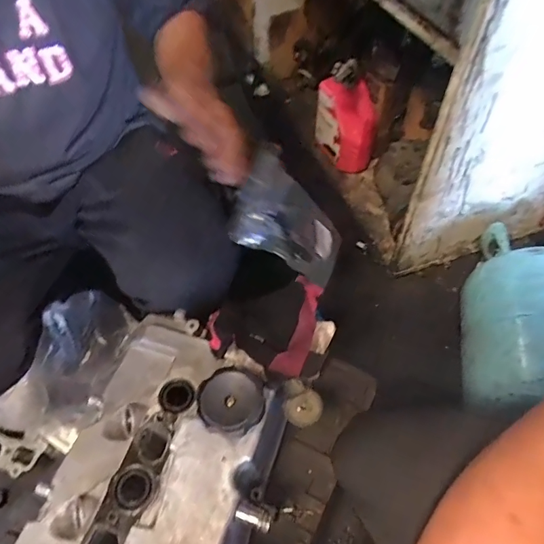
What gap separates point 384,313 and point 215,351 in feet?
1.68

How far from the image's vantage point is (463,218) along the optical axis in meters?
0.82

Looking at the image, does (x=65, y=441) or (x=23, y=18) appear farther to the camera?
(x=65, y=441)

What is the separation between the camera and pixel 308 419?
0.44 meters

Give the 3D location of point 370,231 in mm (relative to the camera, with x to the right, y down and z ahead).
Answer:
(222, -91, 972)

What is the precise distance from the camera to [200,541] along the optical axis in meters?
0.37

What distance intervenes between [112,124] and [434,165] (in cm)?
48.6

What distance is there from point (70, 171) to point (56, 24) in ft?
0.61

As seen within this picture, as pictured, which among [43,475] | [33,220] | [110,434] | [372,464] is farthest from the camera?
[43,475]

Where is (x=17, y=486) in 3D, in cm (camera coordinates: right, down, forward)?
(-42.0, 35.5, 71.2)

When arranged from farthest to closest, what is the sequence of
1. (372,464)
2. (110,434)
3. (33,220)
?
(33,220) → (110,434) → (372,464)

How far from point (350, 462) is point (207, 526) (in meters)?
0.16

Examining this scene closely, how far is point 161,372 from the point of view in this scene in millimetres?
542

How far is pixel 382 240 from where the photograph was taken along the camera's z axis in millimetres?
943

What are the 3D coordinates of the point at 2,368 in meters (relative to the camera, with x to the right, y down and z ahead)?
(-0.360, 0.129, 0.576)

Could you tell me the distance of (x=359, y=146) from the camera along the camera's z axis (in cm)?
97.5

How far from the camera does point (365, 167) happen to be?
41.02 inches

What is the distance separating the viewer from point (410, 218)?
2.528 ft

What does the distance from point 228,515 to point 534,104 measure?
68.8 cm

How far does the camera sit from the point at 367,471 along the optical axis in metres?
0.44

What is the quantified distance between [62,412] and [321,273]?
48.2 centimetres

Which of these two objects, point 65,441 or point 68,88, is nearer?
point 68,88
